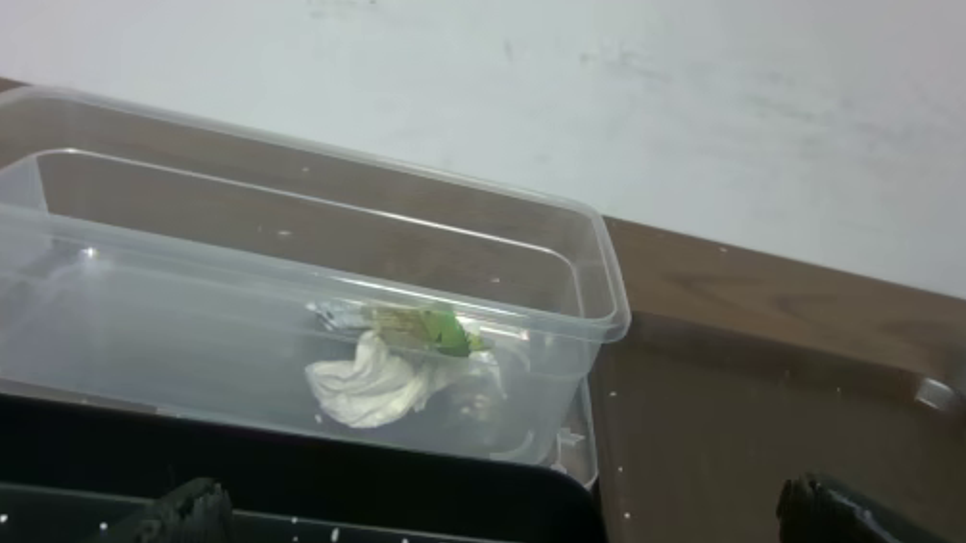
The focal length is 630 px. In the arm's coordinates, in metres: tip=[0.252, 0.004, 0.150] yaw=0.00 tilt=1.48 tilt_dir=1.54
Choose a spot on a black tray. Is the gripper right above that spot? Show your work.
Black tray: pixel (35, 461)
Spot straight below the gripper: below the image
Gap right in the image ≈ -0.155 m
Gap up in the image ≈ 0.113 m
Image right, in the arm's axes = (cos(yaw), sin(yaw)) = (cos(0.00), sin(0.00)) = (1.000, 0.000)
Image up, in the arm's axes = (-sin(yaw), cos(yaw)) = (0.000, 1.000)
Move = gap right × image right + gap up × image up = -0.155 × (1.000, 0.000) + 0.113 × (0.000, 1.000) = (-0.155, 0.113) m
Goal = tip + move = (0.252, 0.004) + (-0.155, 0.113) = (0.097, 0.117) m
Length of the move = √((-0.155)² + 0.113²) = 0.192 m
Lined up (within 0.02 m)? 0.192 ≥ 0.02, so no
